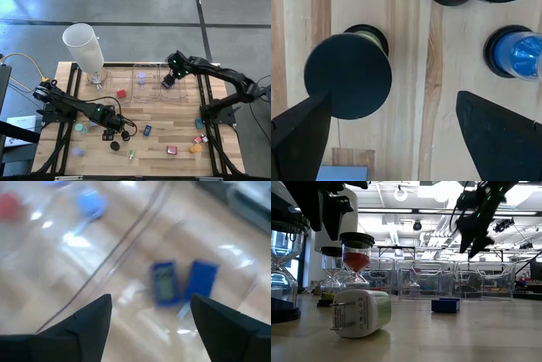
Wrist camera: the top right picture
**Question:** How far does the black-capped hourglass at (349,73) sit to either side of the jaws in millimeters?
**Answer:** About 22 millimetres to the left, I think.

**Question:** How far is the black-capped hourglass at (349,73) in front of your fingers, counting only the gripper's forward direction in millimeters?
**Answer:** 20 millimetres in the pointing direction.

